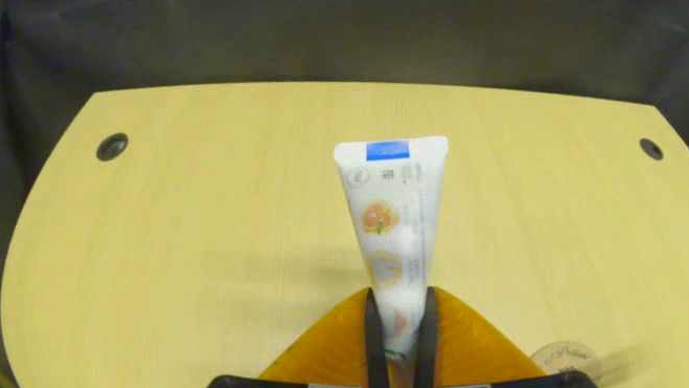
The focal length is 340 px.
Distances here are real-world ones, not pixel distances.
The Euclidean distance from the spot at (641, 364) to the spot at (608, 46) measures 656 millimetres.
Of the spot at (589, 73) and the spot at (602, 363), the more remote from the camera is the spot at (589, 73).
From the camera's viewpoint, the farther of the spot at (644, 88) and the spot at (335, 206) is the spot at (644, 88).
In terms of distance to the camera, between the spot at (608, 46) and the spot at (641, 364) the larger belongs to the spot at (608, 46).
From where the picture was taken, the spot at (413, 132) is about 491 millimetres away.
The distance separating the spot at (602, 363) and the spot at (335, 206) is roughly 392 millimetres.
